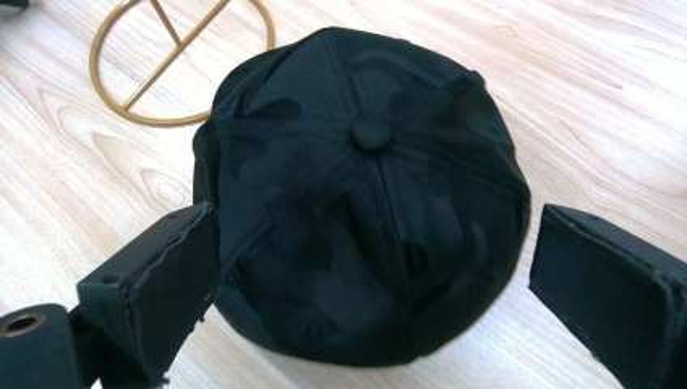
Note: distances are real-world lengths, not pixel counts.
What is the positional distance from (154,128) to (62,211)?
8.7 centimetres

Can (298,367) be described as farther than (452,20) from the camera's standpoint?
No

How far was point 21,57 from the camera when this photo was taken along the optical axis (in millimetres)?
300

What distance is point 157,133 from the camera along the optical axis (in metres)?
0.271

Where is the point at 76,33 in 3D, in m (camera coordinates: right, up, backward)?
(-0.234, 0.143, -0.307)

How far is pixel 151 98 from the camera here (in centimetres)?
28.3

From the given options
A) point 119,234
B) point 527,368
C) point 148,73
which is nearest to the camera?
point 527,368

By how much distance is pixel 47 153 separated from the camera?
26.9cm

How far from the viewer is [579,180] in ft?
0.815

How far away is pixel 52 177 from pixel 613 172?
1.350 feet

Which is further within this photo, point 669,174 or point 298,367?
point 669,174

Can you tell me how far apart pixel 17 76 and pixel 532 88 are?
423 mm

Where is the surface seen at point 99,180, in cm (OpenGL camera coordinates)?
(-18.1, 1.1, -26.0)

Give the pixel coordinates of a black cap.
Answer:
(365, 185)

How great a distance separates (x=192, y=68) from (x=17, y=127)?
143 millimetres

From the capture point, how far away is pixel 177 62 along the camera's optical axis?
0.294 meters

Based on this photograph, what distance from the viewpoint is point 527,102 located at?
0.890 feet

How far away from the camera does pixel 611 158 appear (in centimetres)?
25.3
